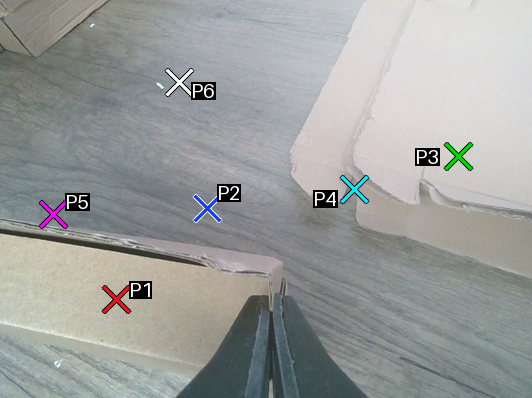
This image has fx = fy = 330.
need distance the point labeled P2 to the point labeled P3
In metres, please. Approx. 0.213 meters
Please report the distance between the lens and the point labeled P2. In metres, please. Approx. 0.273 meters
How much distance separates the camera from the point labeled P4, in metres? Approx. 0.268 meters
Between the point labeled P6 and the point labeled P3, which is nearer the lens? The point labeled P3
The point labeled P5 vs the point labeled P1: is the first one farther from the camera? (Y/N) Y
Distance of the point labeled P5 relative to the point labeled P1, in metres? Approx. 0.227 meters
